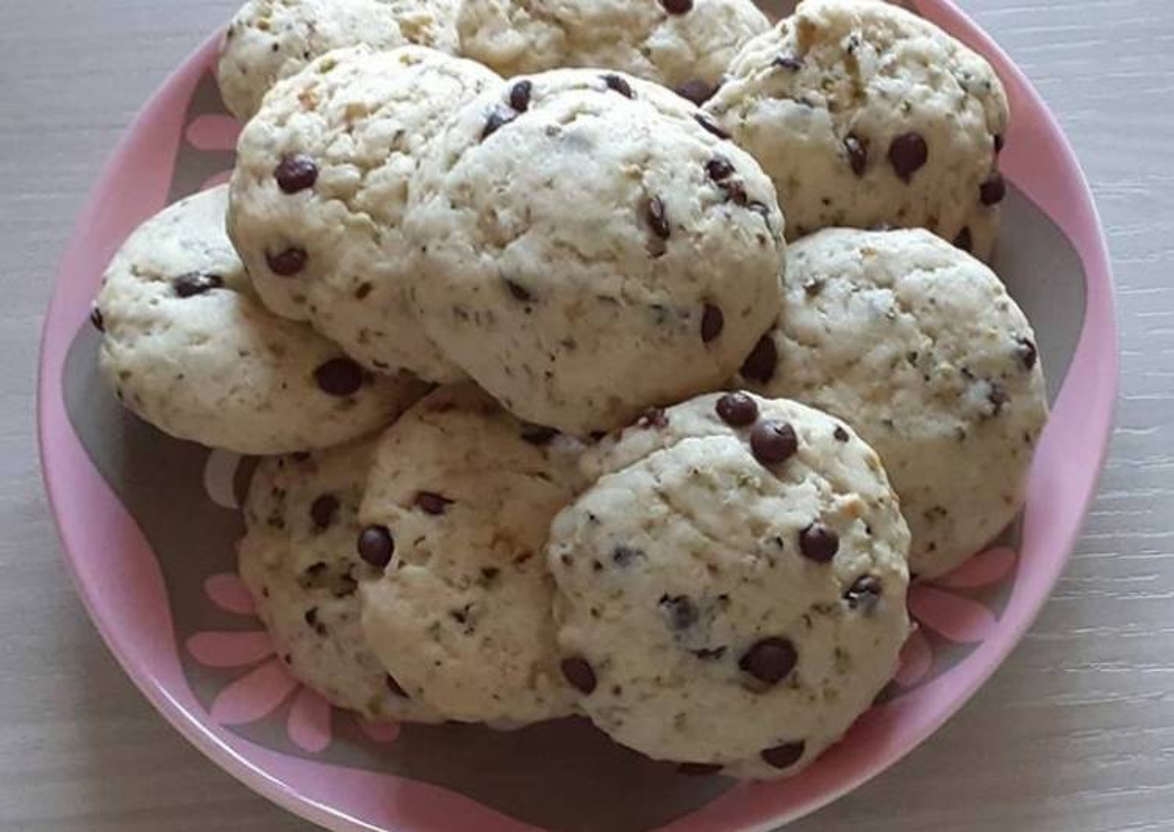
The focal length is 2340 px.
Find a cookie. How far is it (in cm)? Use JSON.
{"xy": [730, 584], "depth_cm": 41.4}
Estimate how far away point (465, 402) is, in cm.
45.2
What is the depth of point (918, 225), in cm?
46.4
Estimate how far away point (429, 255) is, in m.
0.424
